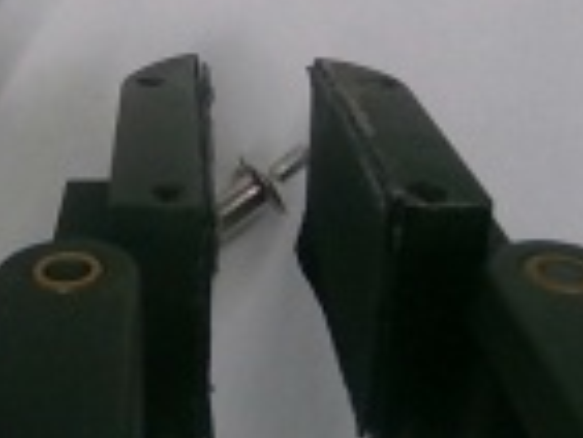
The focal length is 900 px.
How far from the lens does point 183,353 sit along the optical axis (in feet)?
0.248

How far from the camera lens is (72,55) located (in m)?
0.112

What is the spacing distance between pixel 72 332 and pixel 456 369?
1.36 inches

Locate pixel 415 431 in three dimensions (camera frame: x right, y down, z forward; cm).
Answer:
(1.0, 1.8, 8.3)

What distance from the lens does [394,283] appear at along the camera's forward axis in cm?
7.8

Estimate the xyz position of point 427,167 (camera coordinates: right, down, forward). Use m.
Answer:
(0.012, -0.005, 0.081)

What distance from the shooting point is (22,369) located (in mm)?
60

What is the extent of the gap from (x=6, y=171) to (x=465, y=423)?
0.202 feet

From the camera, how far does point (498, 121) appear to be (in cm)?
13.1

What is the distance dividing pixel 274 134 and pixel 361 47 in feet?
0.059

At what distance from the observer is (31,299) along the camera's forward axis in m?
0.066

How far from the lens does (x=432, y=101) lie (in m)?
0.128

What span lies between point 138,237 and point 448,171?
0.091 feet

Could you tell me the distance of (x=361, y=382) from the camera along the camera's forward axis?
8.4 centimetres

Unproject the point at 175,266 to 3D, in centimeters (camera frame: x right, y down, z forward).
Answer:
(-1.0, 0.4, 7.4)

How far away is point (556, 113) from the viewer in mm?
135

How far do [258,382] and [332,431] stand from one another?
0.039 ft
